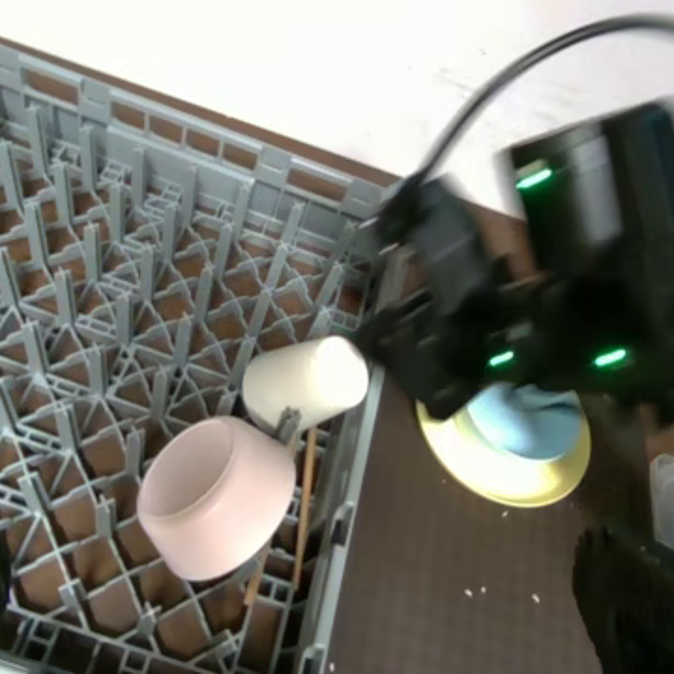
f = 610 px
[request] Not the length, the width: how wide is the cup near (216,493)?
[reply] 10.7 centimeters
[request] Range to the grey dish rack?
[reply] 55.2 centimeters
